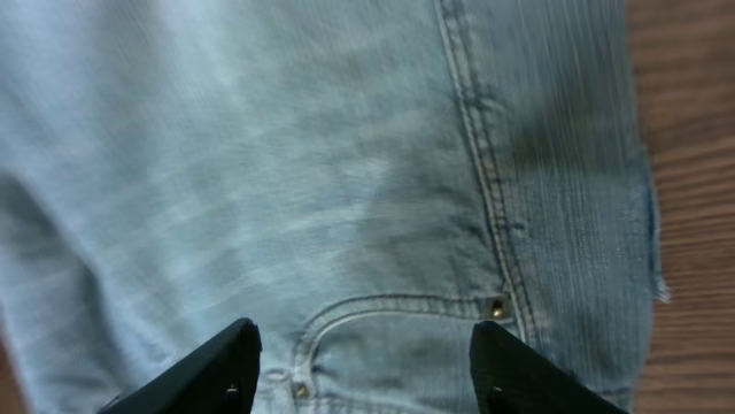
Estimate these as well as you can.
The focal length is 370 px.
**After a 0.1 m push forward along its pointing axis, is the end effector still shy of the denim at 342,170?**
No.

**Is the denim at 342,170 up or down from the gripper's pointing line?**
Up.

